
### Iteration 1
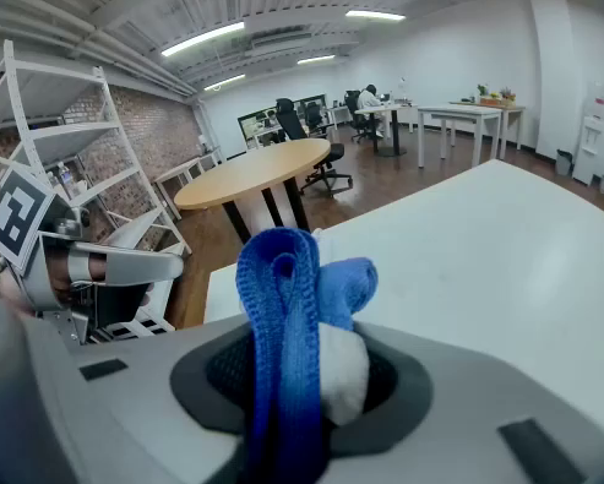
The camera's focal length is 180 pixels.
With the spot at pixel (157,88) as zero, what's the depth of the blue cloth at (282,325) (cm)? -227.6
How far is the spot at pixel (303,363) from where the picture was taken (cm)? 7.3
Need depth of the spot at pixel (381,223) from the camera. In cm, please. 30.1

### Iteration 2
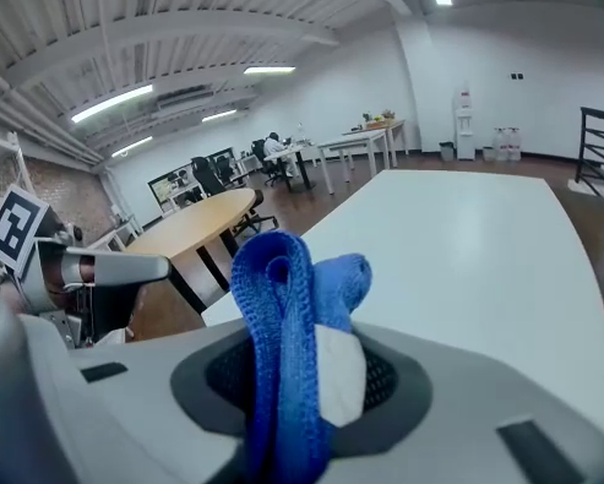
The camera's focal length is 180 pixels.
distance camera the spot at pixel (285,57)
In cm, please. 284.0
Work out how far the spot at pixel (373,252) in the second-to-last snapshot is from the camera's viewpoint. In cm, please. 25.8
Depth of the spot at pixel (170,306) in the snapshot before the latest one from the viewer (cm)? 126.9
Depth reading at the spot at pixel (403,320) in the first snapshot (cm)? 17.7
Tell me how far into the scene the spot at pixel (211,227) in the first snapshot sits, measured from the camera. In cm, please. 215.4
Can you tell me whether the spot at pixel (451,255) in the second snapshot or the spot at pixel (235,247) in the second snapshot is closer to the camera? spot at pixel (451,255) in the second snapshot
